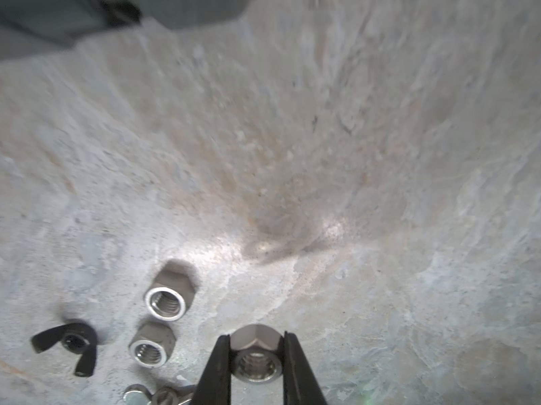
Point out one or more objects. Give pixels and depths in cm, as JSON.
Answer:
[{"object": "silver hex nut", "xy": [255, 365], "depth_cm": 8.3}, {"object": "black wing nut", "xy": [71, 342], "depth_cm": 13.7}]

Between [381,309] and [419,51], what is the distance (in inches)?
4.80

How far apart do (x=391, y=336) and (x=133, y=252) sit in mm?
163

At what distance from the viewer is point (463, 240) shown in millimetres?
122

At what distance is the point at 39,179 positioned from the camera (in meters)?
0.11

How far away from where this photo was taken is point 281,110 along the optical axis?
102 mm

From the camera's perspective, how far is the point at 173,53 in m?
0.10

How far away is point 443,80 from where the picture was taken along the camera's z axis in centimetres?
9.9

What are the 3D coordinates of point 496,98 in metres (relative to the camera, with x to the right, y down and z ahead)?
(0.093, -0.040, 0.102)

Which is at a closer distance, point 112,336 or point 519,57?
point 519,57

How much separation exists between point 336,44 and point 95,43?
0.318 ft

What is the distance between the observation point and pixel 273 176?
0.11 m

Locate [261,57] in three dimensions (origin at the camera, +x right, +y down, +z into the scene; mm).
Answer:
(-4, -55, 96)

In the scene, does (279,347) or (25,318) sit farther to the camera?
(25,318)

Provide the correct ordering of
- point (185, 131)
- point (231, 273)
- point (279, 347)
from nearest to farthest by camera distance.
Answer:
point (279, 347) < point (185, 131) < point (231, 273)

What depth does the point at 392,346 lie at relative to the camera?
14.4 cm

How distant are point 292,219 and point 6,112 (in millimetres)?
141

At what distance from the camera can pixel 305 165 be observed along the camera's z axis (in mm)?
109
